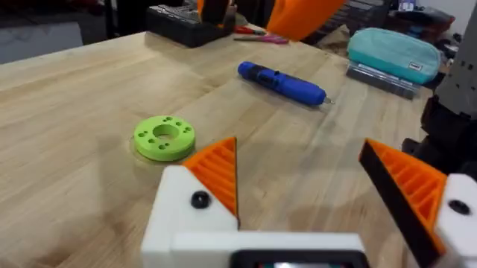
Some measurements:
**Question:** Work out which of the lime-green disc at (165, 134) and the teal case at (384, 49) is closer to the camera.
**Answer:** lime-green disc

**Question:** Does a 3.8 cm opening suffice to grasp the lime-green disc at (165, 134) across its width?
**Answer:** No

**Question:** Measure the width of the teal case at (384, 49) from the image. Give it in cm. Number only.
**Answer:** 11.3

**Question:** What's the biggest dimension of the teal case at (384, 49)? Give it in cm. Number only.
**Answer:** 23.7

